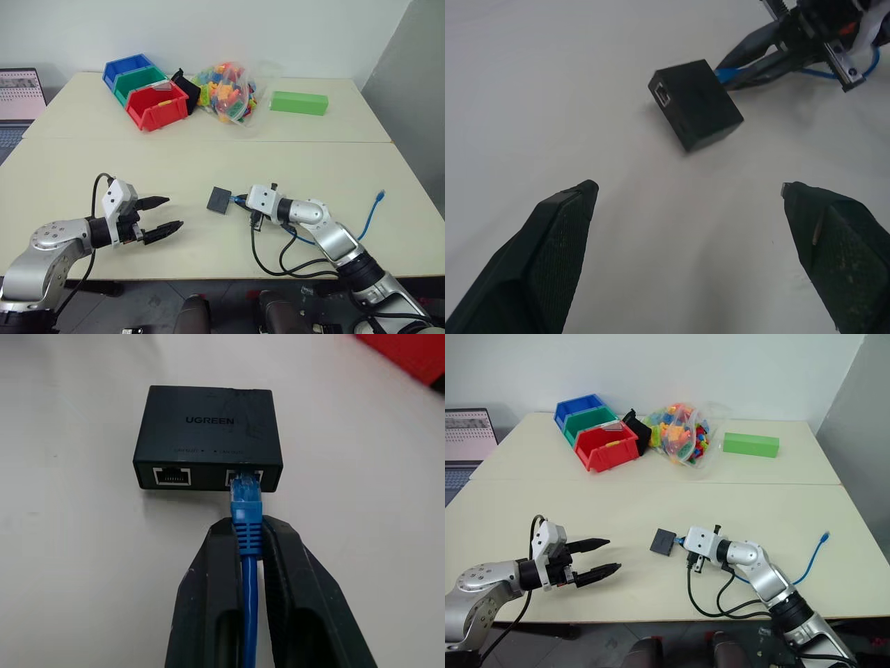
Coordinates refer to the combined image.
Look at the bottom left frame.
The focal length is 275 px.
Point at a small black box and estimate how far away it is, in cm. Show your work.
Pixel: (209, 438)
Opposite edges: (138, 437), (279, 440)
Size in the image = sqrt((279 - 138)^2 + (440 - 437)^2) = 141 px
Real size ≈ 5.5 cm
Depth = focal length * real size / size in the image = 275 * 5.5 / 141 = 10.7 cm
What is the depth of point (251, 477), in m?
0.104
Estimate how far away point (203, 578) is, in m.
0.065
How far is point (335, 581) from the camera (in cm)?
6.6
